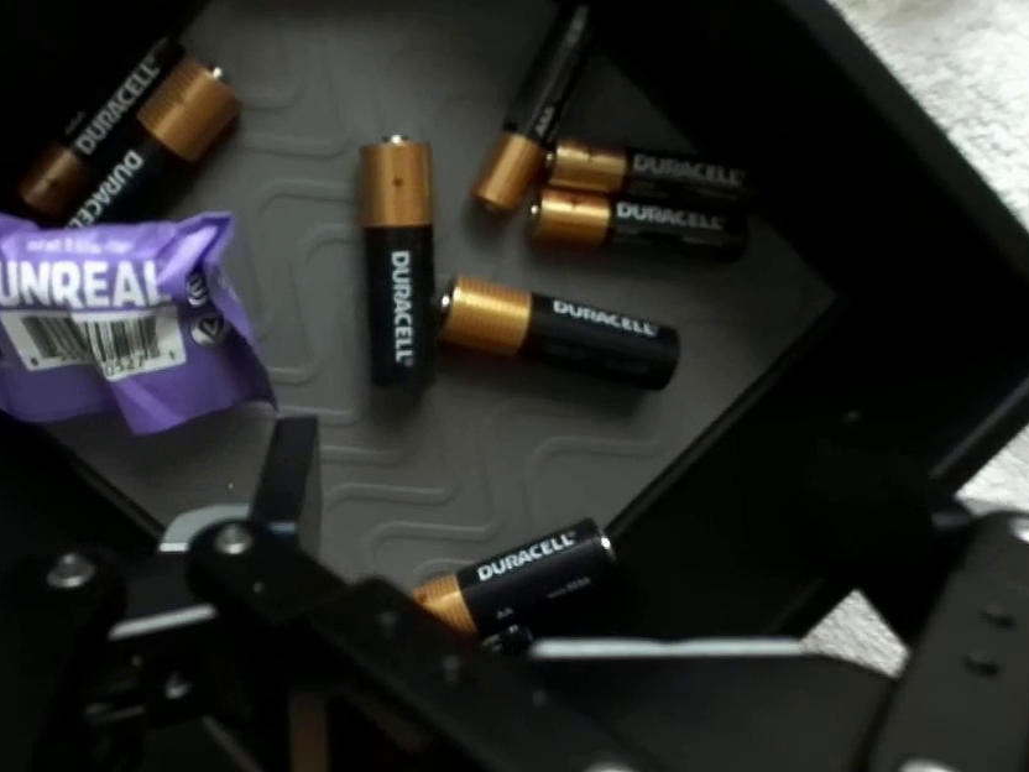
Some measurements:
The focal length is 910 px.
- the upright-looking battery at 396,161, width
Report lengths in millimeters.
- roughly 13 mm
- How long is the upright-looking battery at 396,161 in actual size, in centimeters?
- roughly 4.9 cm
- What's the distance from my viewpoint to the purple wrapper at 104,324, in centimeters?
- roughly 15.7 cm
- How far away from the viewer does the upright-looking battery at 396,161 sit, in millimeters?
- roughly 172 mm
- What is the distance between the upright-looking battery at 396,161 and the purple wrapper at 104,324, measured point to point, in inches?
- roughly 2.4 in
